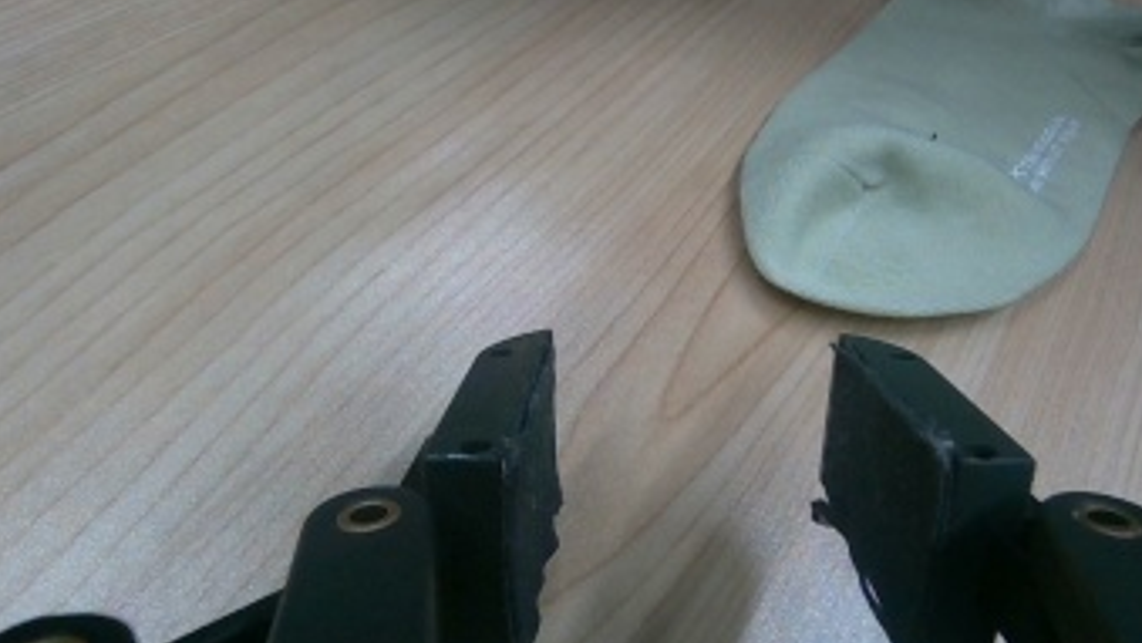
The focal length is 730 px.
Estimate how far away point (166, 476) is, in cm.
10.7
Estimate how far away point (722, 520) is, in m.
0.120
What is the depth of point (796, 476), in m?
0.127
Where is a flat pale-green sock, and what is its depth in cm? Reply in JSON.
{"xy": [965, 170], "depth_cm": 16.0}
